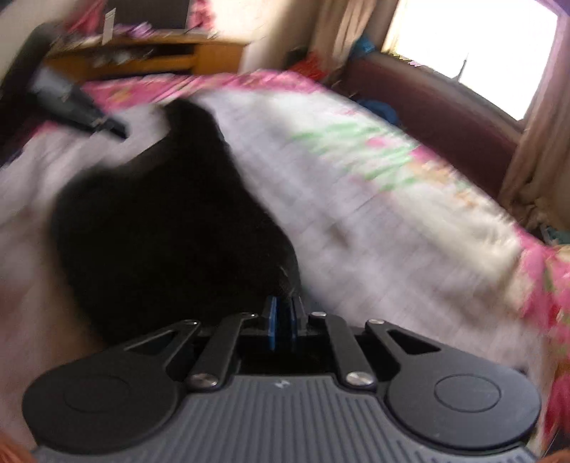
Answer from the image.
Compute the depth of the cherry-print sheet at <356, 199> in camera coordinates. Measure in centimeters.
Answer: approx. 50.6 cm
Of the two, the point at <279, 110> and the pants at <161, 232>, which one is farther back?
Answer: the point at <279, 110>
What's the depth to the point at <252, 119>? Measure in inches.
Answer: approx. 25.9 in
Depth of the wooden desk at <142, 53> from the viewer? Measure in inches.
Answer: approx. 41.8 in
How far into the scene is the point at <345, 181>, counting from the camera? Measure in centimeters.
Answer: approx. 54.9 cm
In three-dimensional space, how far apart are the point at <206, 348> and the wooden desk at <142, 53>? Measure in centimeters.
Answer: approx. 164.1 cm
